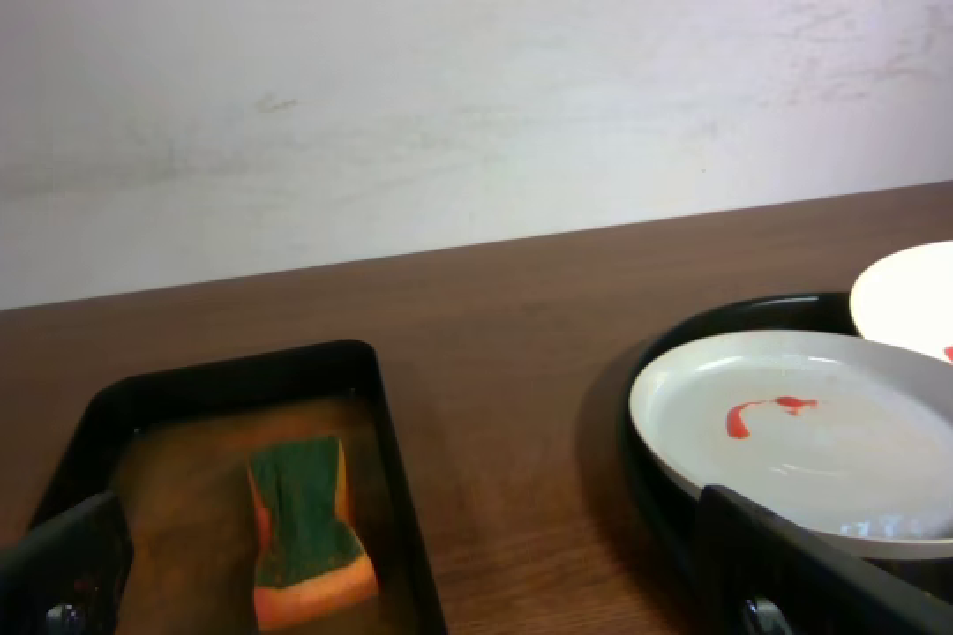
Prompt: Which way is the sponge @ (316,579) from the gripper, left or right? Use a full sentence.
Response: For alignment with the sponge @ (316,579), the direction of travel is left.

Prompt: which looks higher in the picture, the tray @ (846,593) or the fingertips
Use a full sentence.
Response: In the picture, the fingertips appear higher than the tray @ (846,593).

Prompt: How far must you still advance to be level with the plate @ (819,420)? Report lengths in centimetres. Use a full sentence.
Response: The approach-axis offset between the TCP and the plate @ (819,420) is 19.8 centimetres.

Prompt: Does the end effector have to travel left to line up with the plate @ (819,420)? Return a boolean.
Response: false

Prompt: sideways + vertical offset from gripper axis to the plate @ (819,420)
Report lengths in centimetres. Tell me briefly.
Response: It's 23.4 centimetres right and 12.5 centimetres down.

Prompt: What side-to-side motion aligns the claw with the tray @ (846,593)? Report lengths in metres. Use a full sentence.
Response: Seen from the wrist camera, the tray @ (846,593) is offset from the fingertips by 0.051 metres right.

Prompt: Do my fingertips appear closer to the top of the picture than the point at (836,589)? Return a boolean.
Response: True.

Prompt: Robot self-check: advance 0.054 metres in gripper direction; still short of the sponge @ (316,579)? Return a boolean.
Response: true

